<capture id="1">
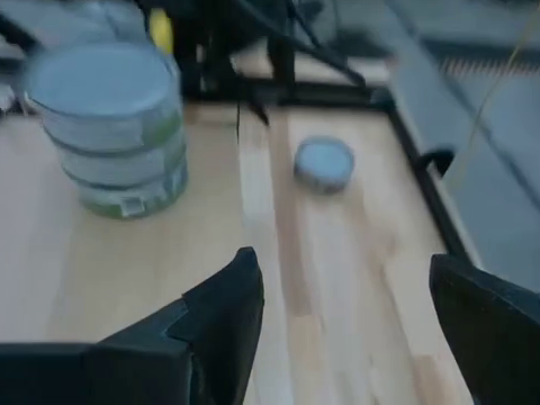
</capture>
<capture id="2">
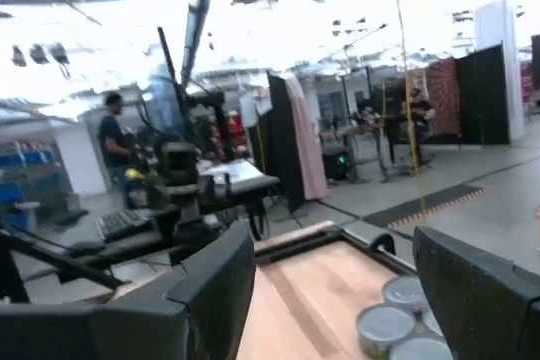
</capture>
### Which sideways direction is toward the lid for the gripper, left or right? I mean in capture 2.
right

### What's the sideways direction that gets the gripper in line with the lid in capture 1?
left

